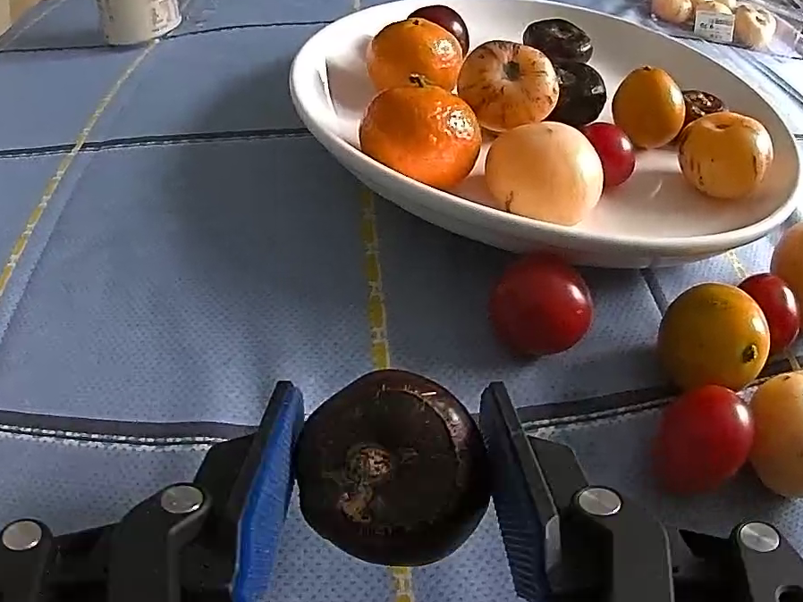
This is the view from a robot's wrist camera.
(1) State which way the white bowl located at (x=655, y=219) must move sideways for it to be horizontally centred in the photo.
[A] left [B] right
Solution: [A] left
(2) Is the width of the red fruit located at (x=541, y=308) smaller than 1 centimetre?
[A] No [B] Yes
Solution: [A] No
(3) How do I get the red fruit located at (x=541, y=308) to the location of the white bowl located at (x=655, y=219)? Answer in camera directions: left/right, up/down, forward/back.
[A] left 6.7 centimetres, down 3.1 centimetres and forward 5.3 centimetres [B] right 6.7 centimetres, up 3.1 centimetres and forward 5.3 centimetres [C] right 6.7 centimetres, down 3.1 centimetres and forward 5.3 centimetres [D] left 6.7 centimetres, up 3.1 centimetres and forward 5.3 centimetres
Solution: [B] right 6.7 centimetres, up 3.1 centimetres and forward 5.3 centimetres
